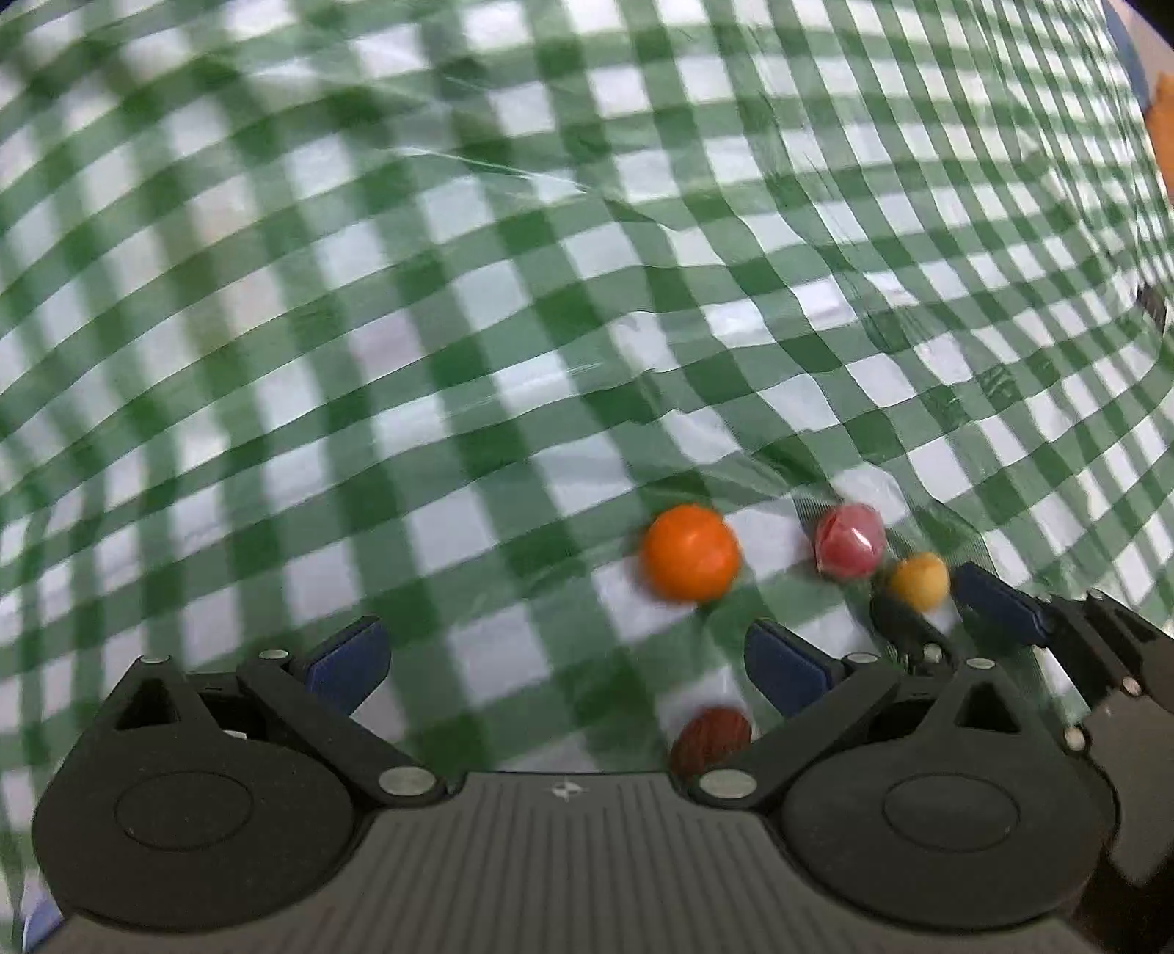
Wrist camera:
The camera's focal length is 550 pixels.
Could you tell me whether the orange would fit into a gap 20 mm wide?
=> no
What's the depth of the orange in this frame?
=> I'd estimate 189 mm.
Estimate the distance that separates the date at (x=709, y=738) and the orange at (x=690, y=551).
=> Somewhere around 66 mm.
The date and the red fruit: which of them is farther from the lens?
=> The red fruit lies farther out.
